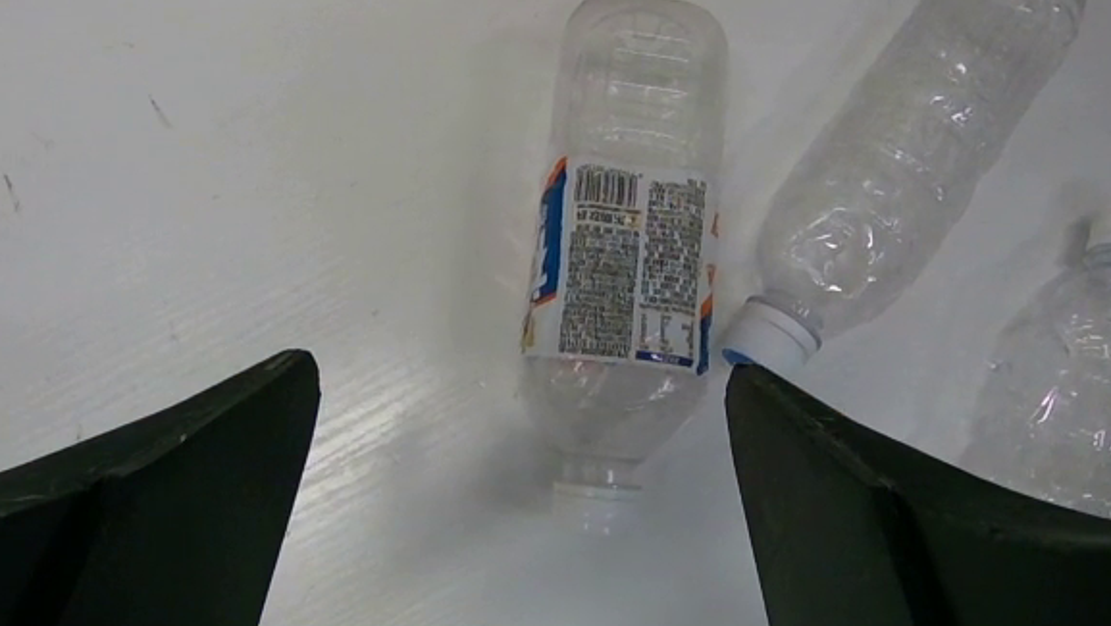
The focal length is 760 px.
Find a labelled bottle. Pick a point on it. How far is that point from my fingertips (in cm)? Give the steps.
Where the fingertips would meet: at (517, 377), depth ≈ 14.9 cm
Labelled bottle: at (877, 193), depth ≈ 28.7 cm
Ahead = object depth − fingertip depth = 28.7 − 14.9 = 13.8 cm
Right of the fingertips ≈ 13.1 cm
Down from the fingertips ≈ -5.4 cm
Distance = √(ahead² + right² + down²) = √(13.8² + 13.1² + (-5.4)²) = 19.8 cm
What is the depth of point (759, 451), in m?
0.13
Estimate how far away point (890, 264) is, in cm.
28.8
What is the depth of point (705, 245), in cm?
26.1
